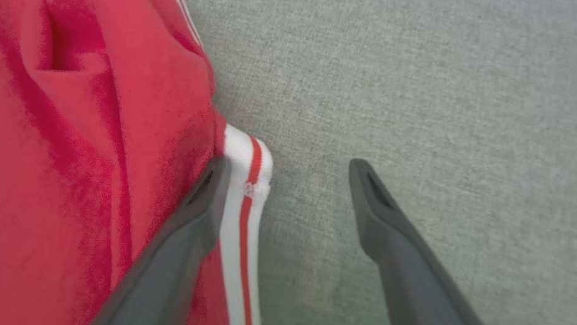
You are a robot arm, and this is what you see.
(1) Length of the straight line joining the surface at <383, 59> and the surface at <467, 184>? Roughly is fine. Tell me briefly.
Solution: About 64 mm apart.
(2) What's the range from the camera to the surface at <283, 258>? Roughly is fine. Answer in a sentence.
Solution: The depth is 117 mm.
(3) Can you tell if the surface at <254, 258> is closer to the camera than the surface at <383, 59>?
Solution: Yes.
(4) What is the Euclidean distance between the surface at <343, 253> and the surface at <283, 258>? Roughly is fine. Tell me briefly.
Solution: Close to 23 mm.
